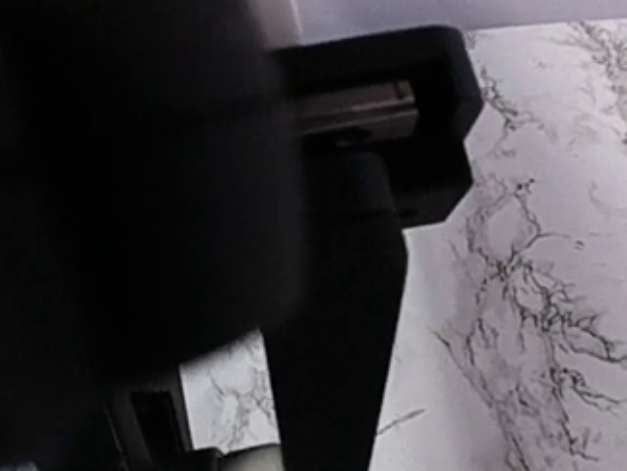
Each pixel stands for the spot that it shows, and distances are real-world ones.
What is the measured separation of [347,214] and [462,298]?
0.249 meters

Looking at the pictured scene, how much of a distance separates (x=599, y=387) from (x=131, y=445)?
0.793ft

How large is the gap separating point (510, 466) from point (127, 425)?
0.203m

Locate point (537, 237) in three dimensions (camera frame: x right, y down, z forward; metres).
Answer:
(0.125, -0.001, 0.359)

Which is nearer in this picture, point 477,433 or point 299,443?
point 299,443

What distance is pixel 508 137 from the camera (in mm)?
440

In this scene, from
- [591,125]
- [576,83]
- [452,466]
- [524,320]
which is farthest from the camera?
[576,83]

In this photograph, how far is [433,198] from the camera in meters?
0.112

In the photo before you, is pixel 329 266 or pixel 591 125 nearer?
pixel 329 266

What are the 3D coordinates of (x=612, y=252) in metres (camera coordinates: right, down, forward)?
(0.164, 0.006, 0.340)

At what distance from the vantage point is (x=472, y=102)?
0.337 feet

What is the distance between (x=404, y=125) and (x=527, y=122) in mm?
379

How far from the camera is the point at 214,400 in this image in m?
0.307

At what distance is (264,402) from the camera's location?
0.988 ft

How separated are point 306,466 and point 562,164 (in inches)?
14.27

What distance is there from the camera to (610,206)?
1.209 ft

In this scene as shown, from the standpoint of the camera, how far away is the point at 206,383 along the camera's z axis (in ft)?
1.035

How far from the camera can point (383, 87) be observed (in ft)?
0.332

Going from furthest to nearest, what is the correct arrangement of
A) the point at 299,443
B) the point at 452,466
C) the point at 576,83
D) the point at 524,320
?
the point at 576,83 → the point at 524,320 → the point at 452,466 → the point at 299,443

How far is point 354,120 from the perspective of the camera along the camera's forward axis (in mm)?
101

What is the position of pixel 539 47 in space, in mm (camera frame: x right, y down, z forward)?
(197, -166, 544)

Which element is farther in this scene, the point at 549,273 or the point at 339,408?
the point at 549,273

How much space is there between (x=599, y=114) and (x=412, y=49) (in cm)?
40.3
